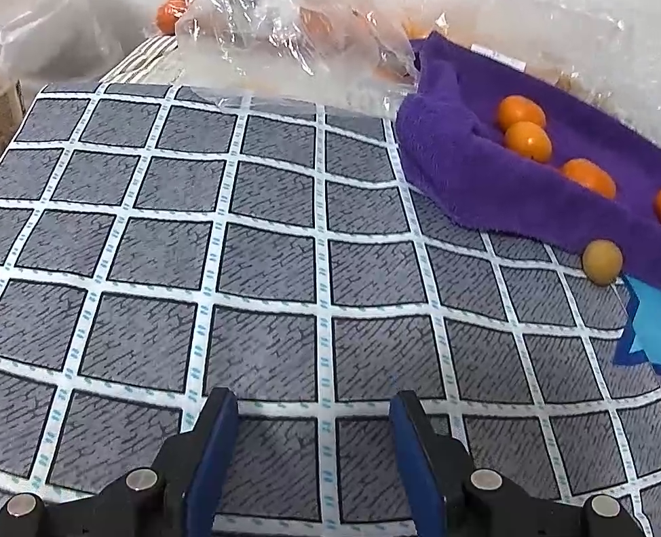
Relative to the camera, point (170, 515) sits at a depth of 0.064 metres.
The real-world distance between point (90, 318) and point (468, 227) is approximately 0.173 metres.
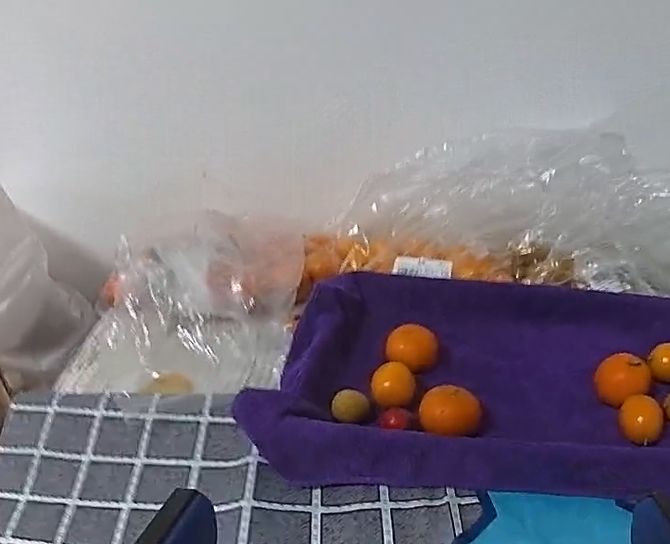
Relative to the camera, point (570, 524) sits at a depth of 0.294 metres.
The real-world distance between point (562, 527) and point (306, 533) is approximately 0.153 metres.
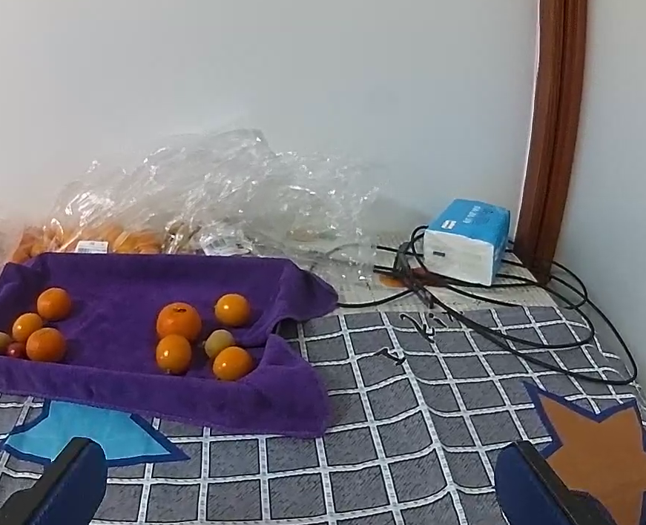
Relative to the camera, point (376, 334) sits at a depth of 0.432 metres.
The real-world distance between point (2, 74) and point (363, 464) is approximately 0.697 metres.
